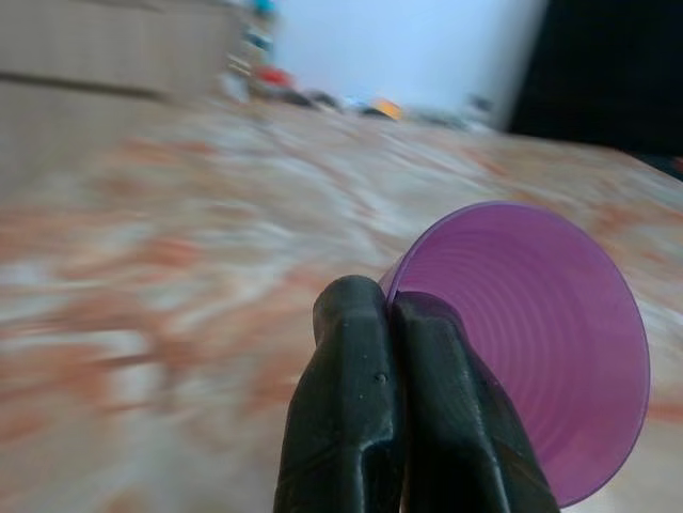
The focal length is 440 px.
- Which is nearest the camera out of point [491, 143] and point [620, 355]?
- Point [620, 355], it seems.
- Which is nearest the camera out of point [131, 290] and point [84, 192]?
- Point [131, 290], it seems.
- Which is nearest the camera out of point [525, 278] and point [97, 308]?
- Point [525, 278], it seems.
- From the camera, how far is point [124, 329]?
- Around 24.7 centimeters.
- Work out how far point [525, 278] is from point [124, 329].
- Estimated: 21.7 centimeters.
- What distance separates point [620, 355] from point [97, 308]?
- About 26.6 centimeters apart.
